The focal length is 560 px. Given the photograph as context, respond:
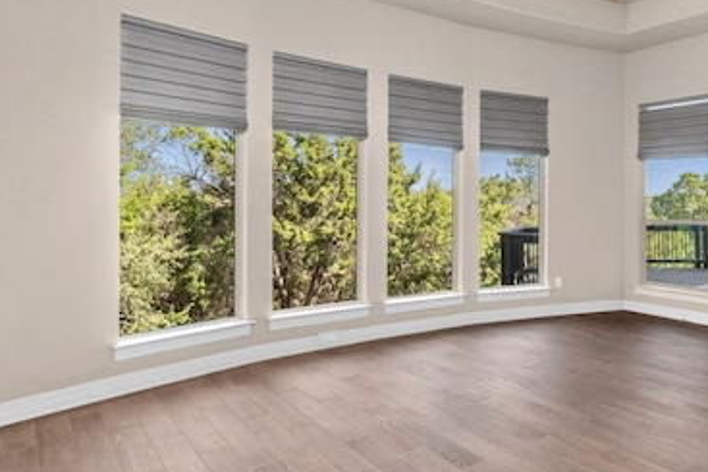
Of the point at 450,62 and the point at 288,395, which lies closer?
the point at 288,395

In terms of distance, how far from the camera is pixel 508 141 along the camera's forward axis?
546cm

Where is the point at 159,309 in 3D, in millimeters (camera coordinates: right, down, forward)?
(-1282, 486, 4187)

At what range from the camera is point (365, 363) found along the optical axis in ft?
14.0

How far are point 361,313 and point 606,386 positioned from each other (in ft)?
6.88

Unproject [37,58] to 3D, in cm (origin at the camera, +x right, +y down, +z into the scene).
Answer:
(-173, -101, 346)

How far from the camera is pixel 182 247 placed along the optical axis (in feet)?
13.8

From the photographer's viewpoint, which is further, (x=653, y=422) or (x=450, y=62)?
(x=450, y=62)

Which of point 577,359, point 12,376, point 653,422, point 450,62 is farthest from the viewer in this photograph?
point 450,62

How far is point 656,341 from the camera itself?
4540mm

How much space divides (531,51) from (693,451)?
421cm

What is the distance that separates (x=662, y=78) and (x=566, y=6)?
1482mm

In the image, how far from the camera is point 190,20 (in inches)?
156

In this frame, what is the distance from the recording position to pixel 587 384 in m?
3.58

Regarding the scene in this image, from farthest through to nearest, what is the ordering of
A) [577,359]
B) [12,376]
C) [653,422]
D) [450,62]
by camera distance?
[450,62] > [577,359] > [12,376] > [653,422]

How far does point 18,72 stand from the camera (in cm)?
341

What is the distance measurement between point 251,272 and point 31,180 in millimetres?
1467

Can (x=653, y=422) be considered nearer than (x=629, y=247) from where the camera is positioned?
Yes

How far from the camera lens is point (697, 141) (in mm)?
5150

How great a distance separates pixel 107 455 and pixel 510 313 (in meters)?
3.74

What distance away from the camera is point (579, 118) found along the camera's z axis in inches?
225

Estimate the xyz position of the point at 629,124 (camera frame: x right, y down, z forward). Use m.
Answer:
(3.15, -1.27, 5.83)

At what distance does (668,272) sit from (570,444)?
3.87m
